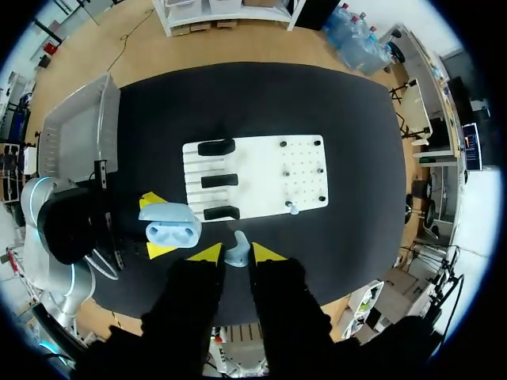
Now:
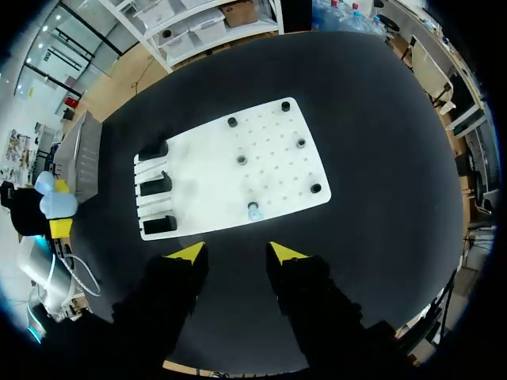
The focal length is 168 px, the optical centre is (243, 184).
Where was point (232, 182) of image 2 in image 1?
[277, 186]
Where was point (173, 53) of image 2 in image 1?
[178, 15]
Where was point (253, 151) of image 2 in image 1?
[292, 168]
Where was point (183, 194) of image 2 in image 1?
[238, 189]
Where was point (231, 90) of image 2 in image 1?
[281, 112]
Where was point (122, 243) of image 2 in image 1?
hidden
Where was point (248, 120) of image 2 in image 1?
[292, 145]
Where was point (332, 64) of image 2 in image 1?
[349, 112]
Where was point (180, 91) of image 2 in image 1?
[233, 92]
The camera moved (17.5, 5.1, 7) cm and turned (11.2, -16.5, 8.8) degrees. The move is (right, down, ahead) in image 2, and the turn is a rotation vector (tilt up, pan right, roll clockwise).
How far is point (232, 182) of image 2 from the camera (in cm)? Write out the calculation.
Same point in image 1: (277, 186)
Lens distortion: small
Corrected for the turn = (277, 186) rotated by (-11.2, 16.5, -8.8) degrees = (336, 211)
Disparity in x = 336 - 232 = 104 px
Pixels from centre = 336 - 243 = 93 px
Depth = (focal length × move right - pixels from centre × move ahead) / disparity = (168 × 17.5 - 93 × 7) / 104 = (2940 - 651) / 104 = 2289 / 104 = 22.0 cm
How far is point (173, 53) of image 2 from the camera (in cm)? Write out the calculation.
Same point in image 1: (178, 15)
Lens distortion: too large to triangulate
Depth by eye ≈ 105.1 cm
